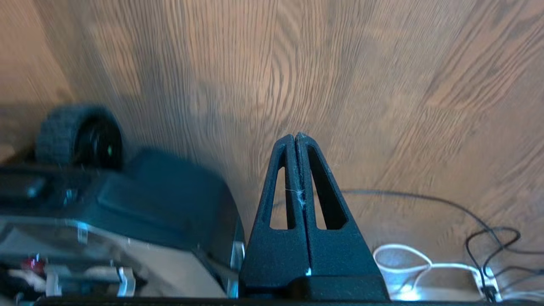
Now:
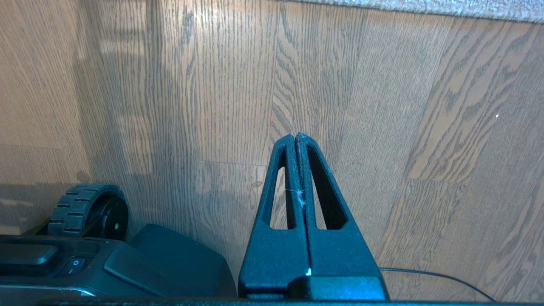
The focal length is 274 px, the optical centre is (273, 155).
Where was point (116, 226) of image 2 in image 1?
[109, 149]
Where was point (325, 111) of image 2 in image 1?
[341, 23]
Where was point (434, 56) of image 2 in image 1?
out of view
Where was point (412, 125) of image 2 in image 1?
[444, 43]
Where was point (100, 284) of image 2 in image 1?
[97, 216]
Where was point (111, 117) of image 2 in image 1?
[80, 25]
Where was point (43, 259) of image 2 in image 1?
[33, 191]
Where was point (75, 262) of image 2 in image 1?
[68, 192]
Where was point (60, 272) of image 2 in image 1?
[54, 203]
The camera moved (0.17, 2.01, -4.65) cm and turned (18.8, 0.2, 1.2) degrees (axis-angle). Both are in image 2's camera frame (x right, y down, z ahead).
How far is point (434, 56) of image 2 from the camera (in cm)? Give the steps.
In image 1: out of view, so can't triangulate
Depth by eye ≈ 41.0 cm
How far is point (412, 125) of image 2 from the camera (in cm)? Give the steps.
In image 1: (444, 43)
Lens distortion: small
Corrected for the turn = (444, 43) rotated by (-18.8, -0.2, -1.2) degrees = (429, 135)
Disparity in x = 429 - 412 = 17 px
Pixels from centre = 429 - 273 = 156 px
Depth = (focal length · move right - pixels from centre · move ahead) / disparity = (274 · 0.17 - 156 · (-4.65)) / 17 = (46.58 - (-725.4)) / 17 = 771.98 / 17 = 45.4 cm
